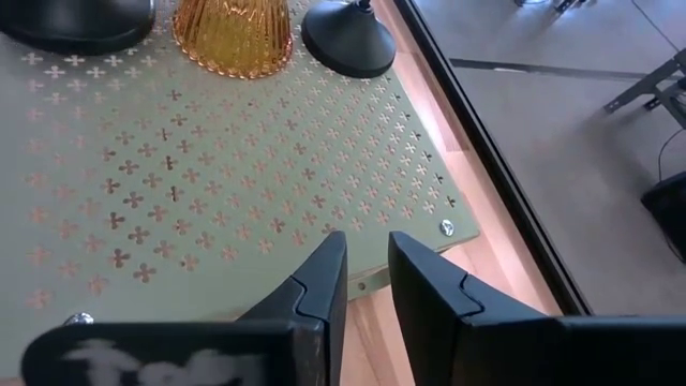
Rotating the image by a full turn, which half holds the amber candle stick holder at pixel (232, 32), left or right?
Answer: Left.
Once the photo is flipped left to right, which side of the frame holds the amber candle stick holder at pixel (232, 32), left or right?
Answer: Right.
